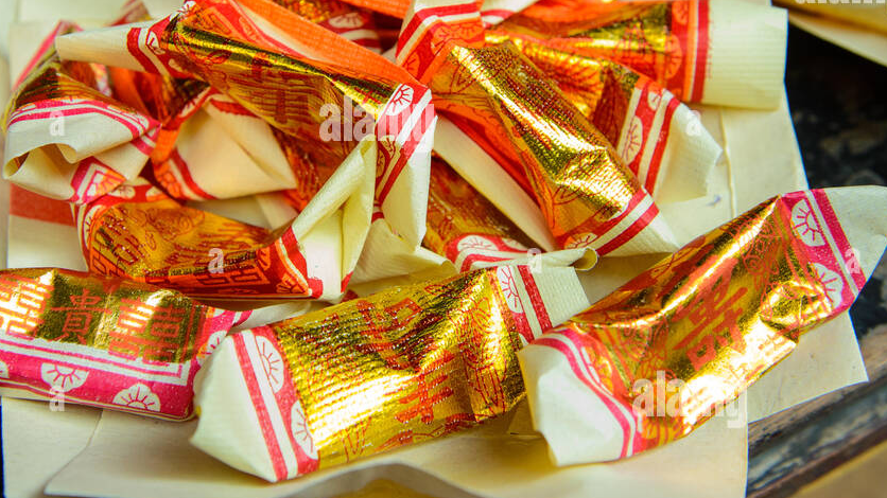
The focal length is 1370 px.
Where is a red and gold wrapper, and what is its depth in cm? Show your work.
Pixel: (378, 371)
Edge pixels: (191, 440), (585, 299)
Size in pixels = √((585 - 191)² + (440 - 299)²) = 418 px
Physical size ≈ 6.9 cm
Depth = focal length × physical size / size in pixels = 1370 × 6.9 / 418 = 22.6 cm
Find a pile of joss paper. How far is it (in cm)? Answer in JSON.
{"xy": [399, 166], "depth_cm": 23.0}
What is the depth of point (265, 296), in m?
0.241
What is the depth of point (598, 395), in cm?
21.4
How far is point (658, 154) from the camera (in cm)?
25.3
